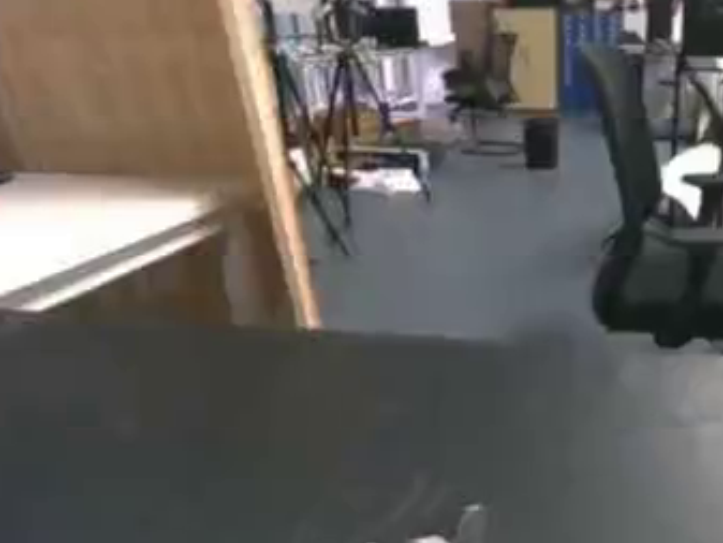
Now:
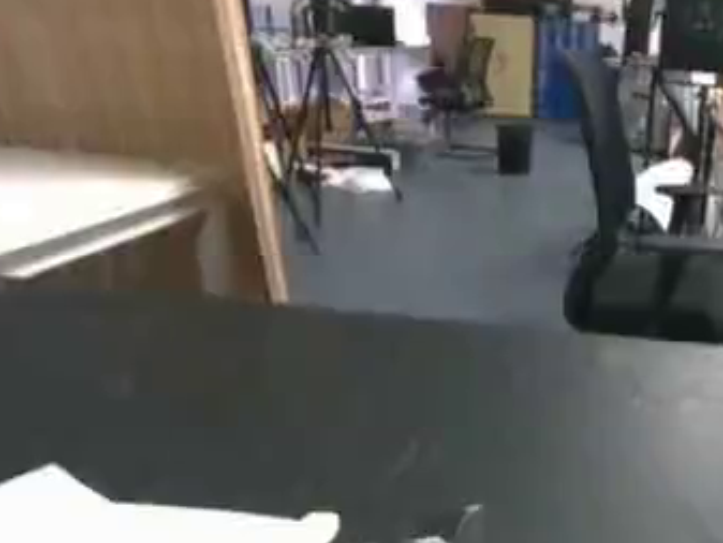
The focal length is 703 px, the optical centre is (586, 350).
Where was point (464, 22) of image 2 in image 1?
[487, 18]
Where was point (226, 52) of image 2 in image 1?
[239, 67]
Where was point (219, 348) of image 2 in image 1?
[229, 379]
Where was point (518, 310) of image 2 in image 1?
[548, 307]
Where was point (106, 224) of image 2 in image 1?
[125, 249]
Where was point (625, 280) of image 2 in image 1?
[653, 278]
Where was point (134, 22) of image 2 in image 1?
[152, 42]
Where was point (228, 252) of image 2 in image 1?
[253, 266]
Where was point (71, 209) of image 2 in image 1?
[95, 233]
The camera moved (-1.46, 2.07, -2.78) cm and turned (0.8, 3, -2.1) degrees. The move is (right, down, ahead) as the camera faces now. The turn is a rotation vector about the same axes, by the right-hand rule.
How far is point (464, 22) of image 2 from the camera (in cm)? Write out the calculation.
In image 1: (487, 18)
Lens distortion: small
Corrected for the turn = (487, 18) rotated by (-0.8, -3, 2.1) degrees = (462, 23)
Disparity in x = 462 - 464 = -2 px, too small to triangulate
Estimated depth ≈ 576.8 cm
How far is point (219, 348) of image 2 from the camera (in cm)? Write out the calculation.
In image 1: (229, 379)
Lens distortion: small
Corrected for the turn = (229, 379) rotated by (-0.8, -3, 2.1) degrees = (180, 376)
Disparity in x = 180 - 219 = -39 px
Pixels from centre = 180 - 586 = -406 px
Depth = (focal length * move right - pixels from centre * move ahead) / disparity = (703 * (-1.46) - (-406) * (-2.78)) / (-39) = (-1026.38 - 1128.68) / (-39) = -2155.06 / (-39) = 55.3 cm
